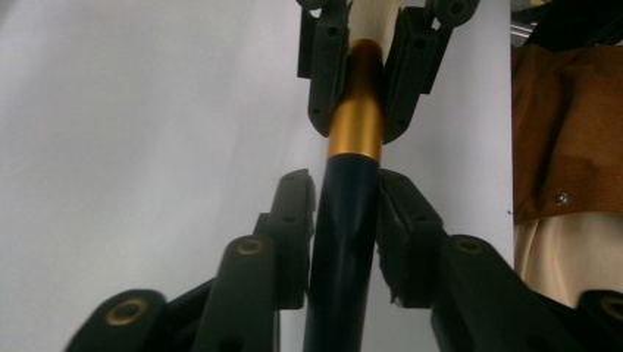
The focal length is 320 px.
Of the gold ferrule at x=356, y=110 and the point at x=49, y=245, the more remote from the camera is the point at x=49, y=245.
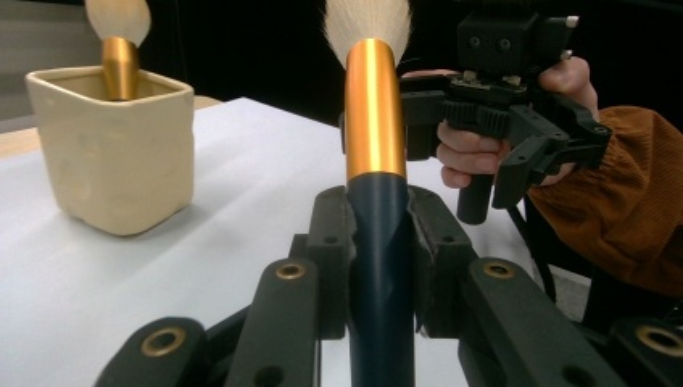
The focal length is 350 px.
Of the cream cup at x=113, y=149 and the makeup brush at x=374, y=121, the more remote from the camera is the cream cup.
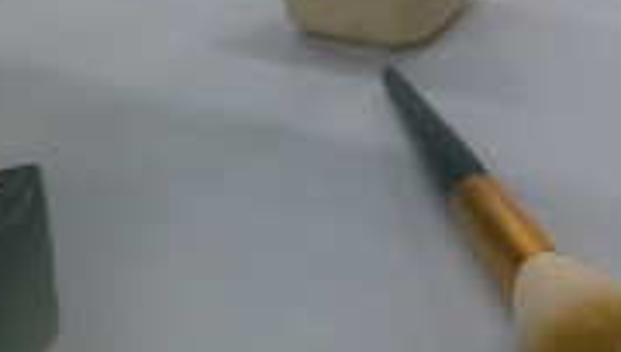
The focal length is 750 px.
Of the small brush at x=501, y=232 and the point at x=336, y=91, the more remote from the camera is the point at x=336, y=91.
